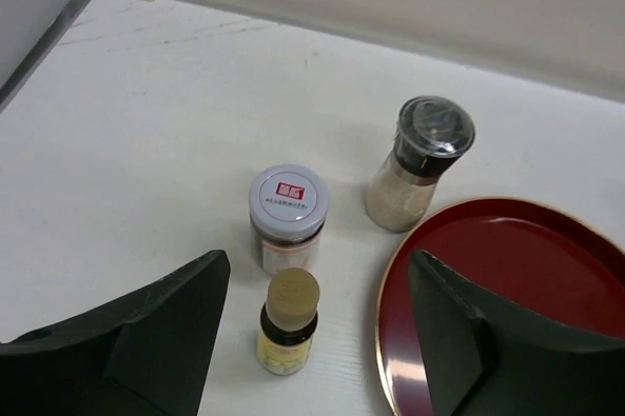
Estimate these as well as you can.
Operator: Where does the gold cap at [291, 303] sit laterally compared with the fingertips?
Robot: Left 15 mm.
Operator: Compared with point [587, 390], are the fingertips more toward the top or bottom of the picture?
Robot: Top.
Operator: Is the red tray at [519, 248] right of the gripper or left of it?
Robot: Right.
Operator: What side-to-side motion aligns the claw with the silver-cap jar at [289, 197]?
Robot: Left 26 mm.
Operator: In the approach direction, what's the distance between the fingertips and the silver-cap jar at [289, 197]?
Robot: About 127 mm.
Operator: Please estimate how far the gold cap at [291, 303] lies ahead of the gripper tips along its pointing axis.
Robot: About 20 mm.
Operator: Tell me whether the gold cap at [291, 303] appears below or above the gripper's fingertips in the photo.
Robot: Below.
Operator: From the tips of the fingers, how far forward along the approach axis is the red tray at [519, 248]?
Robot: About 163 mm.
